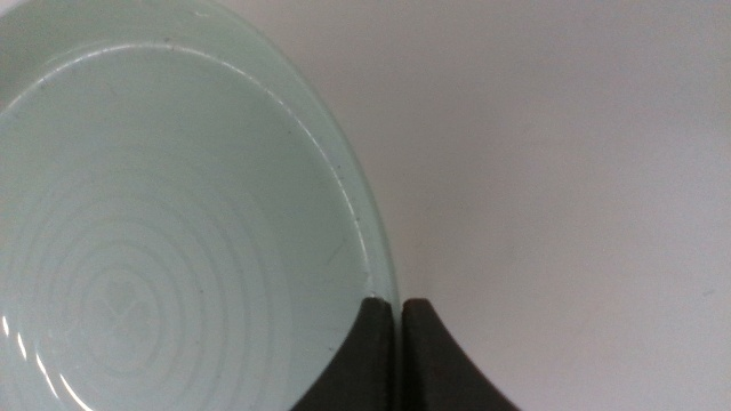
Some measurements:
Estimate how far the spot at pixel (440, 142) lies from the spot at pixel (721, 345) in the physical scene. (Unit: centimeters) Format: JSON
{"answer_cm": 12.6}

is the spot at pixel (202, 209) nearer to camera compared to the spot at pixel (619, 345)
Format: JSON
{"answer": true}

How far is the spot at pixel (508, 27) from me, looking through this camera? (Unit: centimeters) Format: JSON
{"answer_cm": 20.4}

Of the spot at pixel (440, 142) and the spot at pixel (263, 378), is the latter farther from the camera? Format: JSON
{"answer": false}

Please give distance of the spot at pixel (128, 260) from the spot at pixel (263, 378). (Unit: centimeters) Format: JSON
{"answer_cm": 4.2}

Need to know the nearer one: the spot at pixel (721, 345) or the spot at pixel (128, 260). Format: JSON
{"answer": "spot at pixel (128, 260)"}

